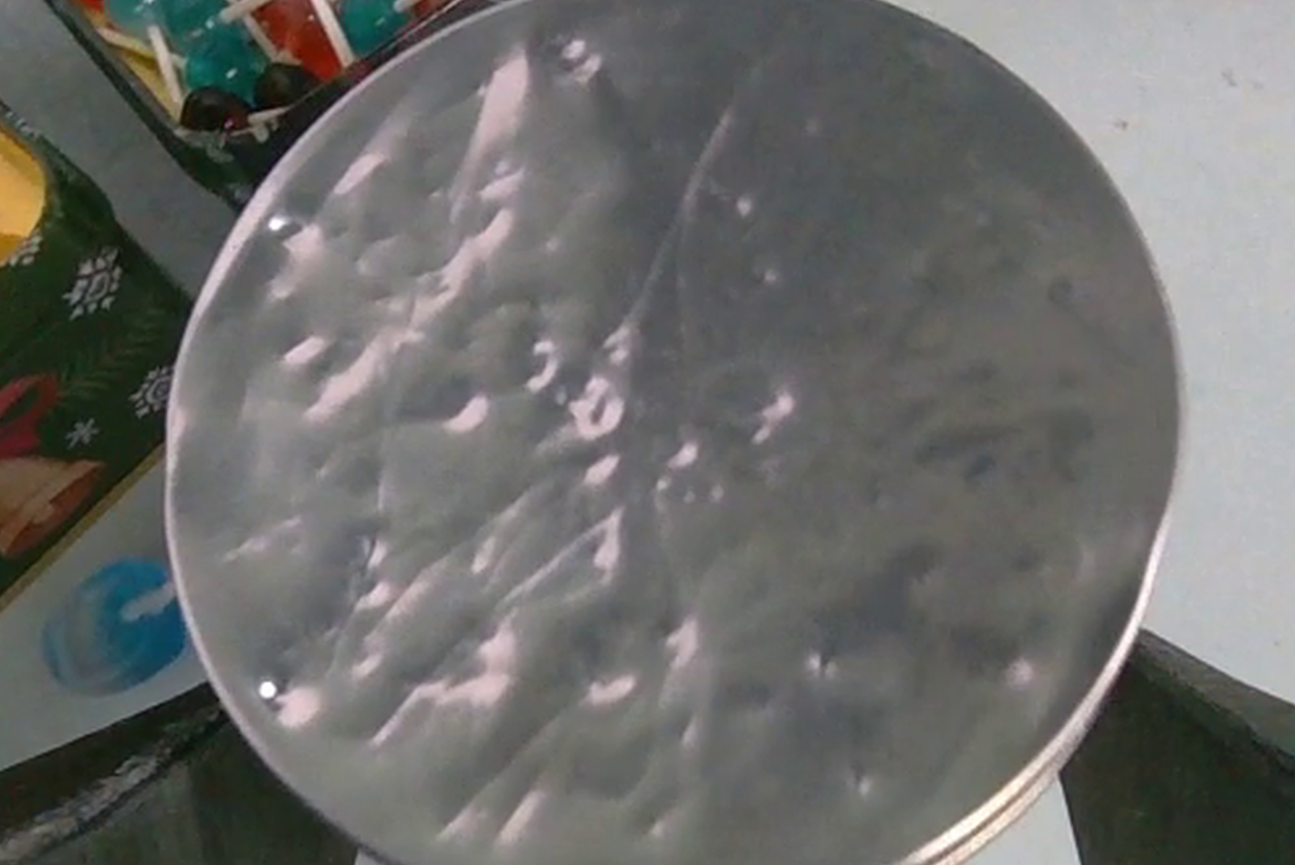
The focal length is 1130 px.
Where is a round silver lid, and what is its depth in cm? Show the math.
Location: (677, 408)
Edge pixels: (189, 331), (1149, 572)
Span in the image = √((1149 − 189)² + (572 − 331)²) = 990 px
Actual span ≈ 7.8 cm
Depth = focal length × actual span / span in the image = 1130 × 7.8 / 990 = 8.9 cm
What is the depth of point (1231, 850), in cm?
9.3
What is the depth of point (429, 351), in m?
0.090
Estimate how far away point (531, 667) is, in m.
0.081
